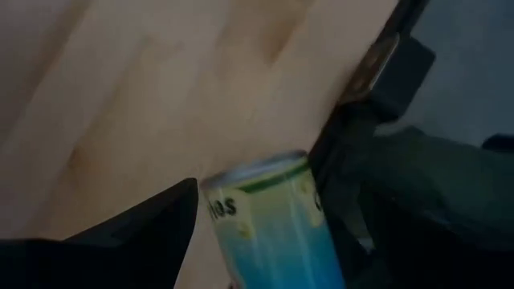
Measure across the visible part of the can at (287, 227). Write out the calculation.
Physical span ~ 6.4 cm
Edge pixels: (221, 248), (323, 217)
Span in pixels = sqrt((323 - 221)**2 + (248 - 217)**2) = 107 px
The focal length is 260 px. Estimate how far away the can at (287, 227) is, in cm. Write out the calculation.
Depth = focal length * physical span / span in pixels = 260 * 6.4 / 107 = 15.6 cm
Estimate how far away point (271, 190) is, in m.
0.14
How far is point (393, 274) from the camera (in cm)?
8.4
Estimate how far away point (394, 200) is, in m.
0.08
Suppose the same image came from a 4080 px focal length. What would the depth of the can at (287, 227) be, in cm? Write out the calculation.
Depth = focal length * physical span / span in pixels = 4080 * 6.4 / 107 = 244.0 cm
